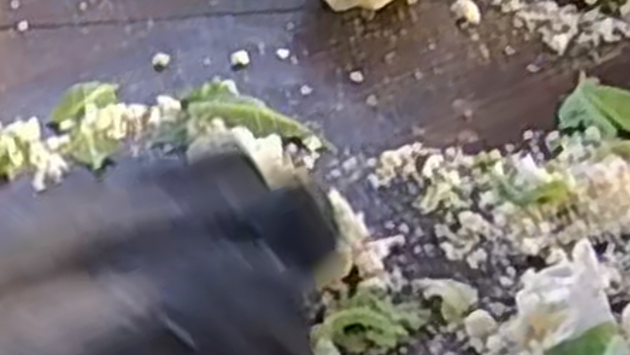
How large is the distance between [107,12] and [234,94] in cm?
26.4

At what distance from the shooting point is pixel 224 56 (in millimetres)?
1280

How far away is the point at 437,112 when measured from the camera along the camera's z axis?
1202mm

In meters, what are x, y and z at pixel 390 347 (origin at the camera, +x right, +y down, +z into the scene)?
(0.061, 0.137, 0.907)

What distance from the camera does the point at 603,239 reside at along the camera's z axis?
3.453ft

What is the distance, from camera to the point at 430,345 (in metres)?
0.913

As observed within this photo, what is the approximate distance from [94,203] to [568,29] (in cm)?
65.2

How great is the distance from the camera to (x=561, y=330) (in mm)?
909

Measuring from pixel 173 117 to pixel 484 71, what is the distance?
14.91 inches

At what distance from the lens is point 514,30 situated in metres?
1.375

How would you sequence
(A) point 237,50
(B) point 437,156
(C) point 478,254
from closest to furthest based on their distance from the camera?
(C) point 478,254, (B) point 437,156, (A) point 237,50

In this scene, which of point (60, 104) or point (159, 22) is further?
point (159, 22)

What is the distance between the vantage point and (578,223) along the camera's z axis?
105.1 centimetres

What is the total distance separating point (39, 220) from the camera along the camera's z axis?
1034 millimetres

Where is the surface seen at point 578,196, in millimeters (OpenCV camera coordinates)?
(253, 18, 1075)

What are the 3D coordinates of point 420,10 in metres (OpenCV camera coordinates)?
(0.135, -0.212, 1.409)

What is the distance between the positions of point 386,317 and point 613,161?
33.9 centimetres

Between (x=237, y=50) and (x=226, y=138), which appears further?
(x=237, y=50)

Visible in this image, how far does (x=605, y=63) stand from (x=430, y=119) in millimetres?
269

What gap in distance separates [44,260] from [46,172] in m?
0.130

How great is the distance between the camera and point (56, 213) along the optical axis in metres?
1.045

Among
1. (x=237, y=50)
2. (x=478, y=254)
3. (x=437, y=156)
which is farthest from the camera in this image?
(x=237, y=50)

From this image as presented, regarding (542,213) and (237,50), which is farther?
(237,50)
